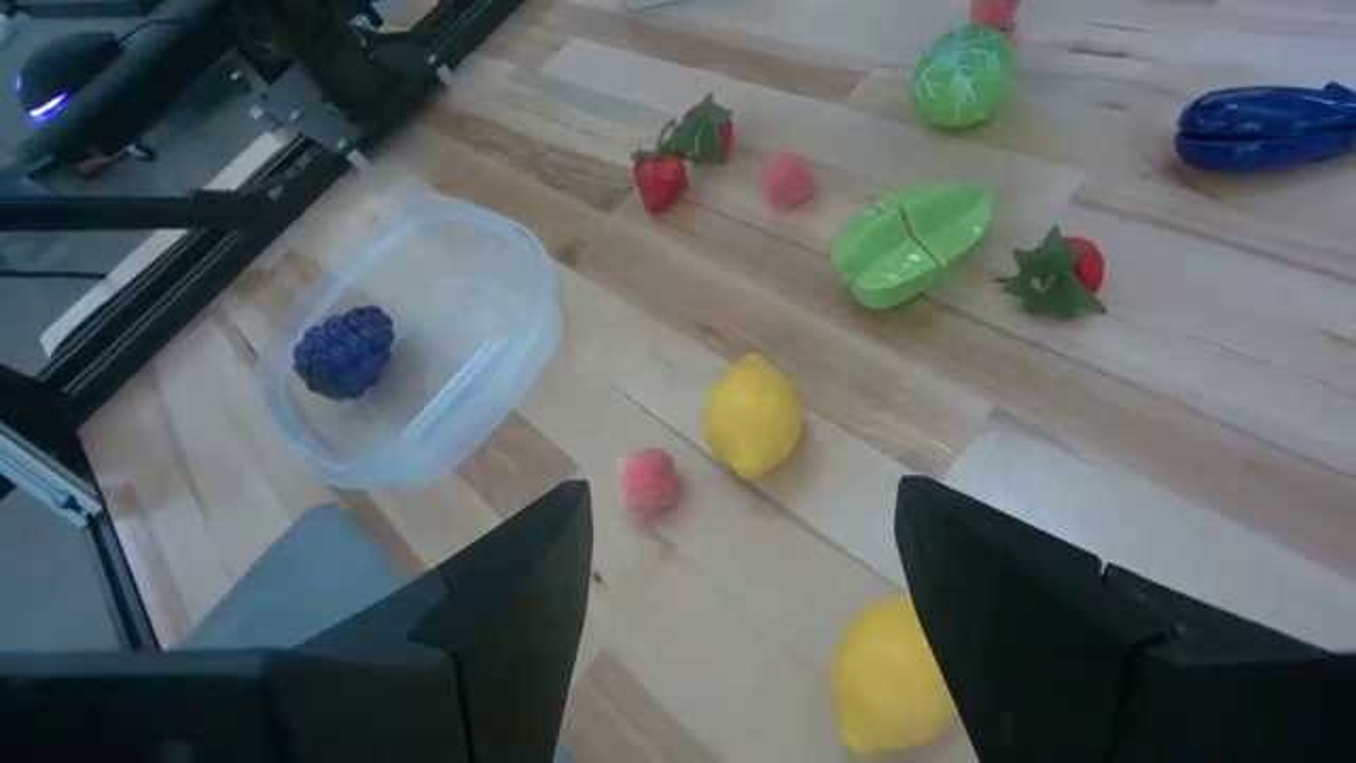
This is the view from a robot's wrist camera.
To place a cup beside the strawberry at (657, 168) on the side away from the purple berry, should it go right or left of the strawberry at (657, 168) in the image?
Answer: Right.
With left and right reversed by mistake, which of the purple berry or the green cabbage-like ball would be picked as 'the one on the left'?
Answer: The green cabbage-like ball.
Does hugging the left side of the frame give more or less clearance from the green cabbage-like ball than hugging the right side?
Answer: More.
